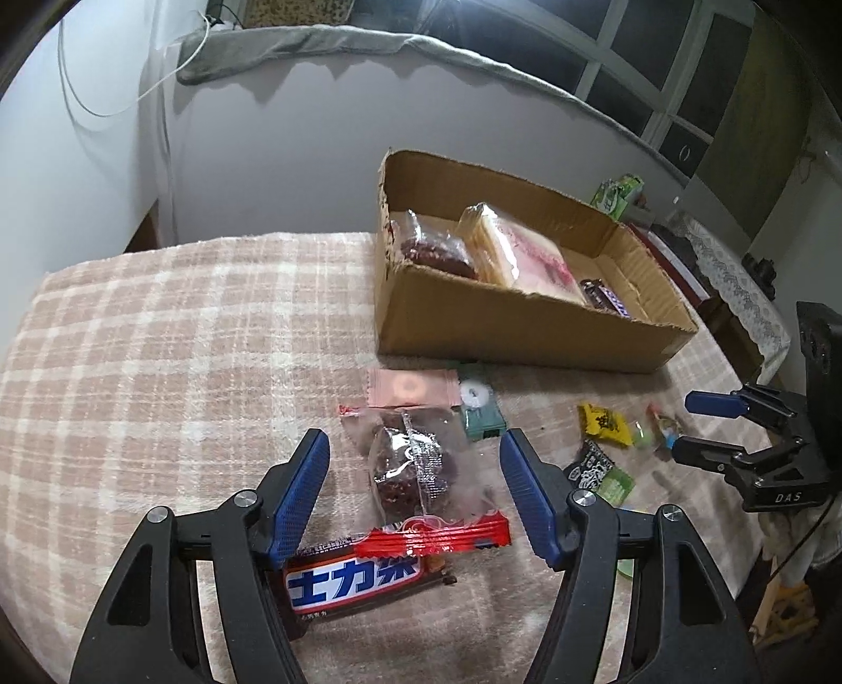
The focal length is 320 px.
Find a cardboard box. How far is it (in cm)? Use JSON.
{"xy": [428, 312], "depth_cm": 15.2}
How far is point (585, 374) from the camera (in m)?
0.213
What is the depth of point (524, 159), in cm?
63.9
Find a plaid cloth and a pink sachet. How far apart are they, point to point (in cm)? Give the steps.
Plaid cloth: pixel (162, 376), depth: about 13.6 cm
Pink sachet: pixel (390, 388), depth: about 16.7 cm
Difference across the image: about 12.4 cm
Depth difference = 16.7 - 13.6 = 3.1 cm
Total distance = sqrt(difference across the image^2 + depth difference^2) = sqrt(12.4^2 + 3.1^2) = 12.8 cm
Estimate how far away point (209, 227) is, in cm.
55.3
